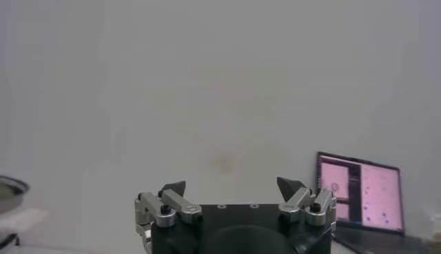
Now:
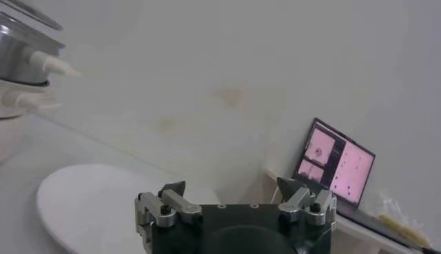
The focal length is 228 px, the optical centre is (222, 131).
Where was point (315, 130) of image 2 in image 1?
[323, 164]
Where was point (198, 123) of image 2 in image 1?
[197, 197]
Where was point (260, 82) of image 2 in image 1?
[248, 136]
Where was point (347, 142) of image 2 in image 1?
[362, 165]
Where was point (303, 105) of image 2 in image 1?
[301, 143]
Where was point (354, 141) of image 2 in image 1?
[370, 161]
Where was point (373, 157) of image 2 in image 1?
[397, 171]
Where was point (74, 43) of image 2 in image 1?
[58, 158]
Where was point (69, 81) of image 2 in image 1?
[59, 197]
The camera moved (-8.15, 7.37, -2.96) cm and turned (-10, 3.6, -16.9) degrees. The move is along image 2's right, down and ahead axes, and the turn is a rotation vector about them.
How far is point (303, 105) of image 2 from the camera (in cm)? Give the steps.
Match in image 1: (301, 143)
Lens distortion: small
Corrected for the turn = (301, 143) rotated by (10, -3.6, 16.9) degrees = (284, 124)
Disparity in x = 284 − 303 = -19 px
Pixels from centre = 284 − 222 = 62 px
Depth = (focal length × move right − pixels from centre × move ahead) / disparity = (228 × (-8.15) − 62 × (-2.96)) / (-19) = (-1858.2 − (-183.52)) / (-19) = -1674.68 / (-19) = 88.1 cm
